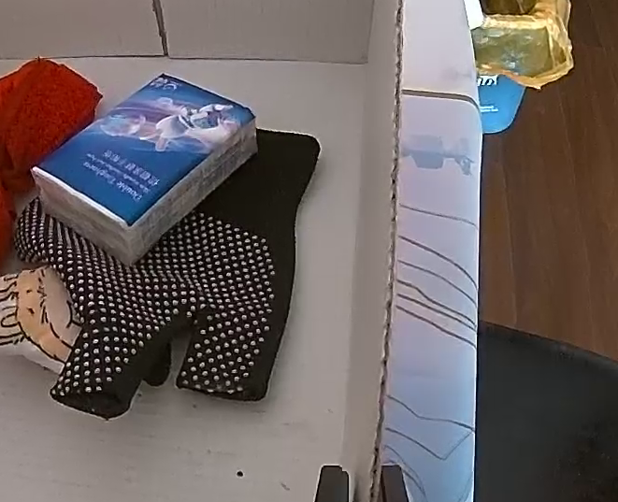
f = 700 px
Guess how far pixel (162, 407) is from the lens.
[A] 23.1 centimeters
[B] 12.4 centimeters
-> A
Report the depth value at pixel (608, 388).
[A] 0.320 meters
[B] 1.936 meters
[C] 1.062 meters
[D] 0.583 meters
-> D
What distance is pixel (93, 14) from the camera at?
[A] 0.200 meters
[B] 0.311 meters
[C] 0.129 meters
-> B
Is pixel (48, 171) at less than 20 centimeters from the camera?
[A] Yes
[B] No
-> B
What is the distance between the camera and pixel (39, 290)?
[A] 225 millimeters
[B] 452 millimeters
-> A
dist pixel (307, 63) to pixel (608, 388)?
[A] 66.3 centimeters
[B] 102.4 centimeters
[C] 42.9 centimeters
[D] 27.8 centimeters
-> C
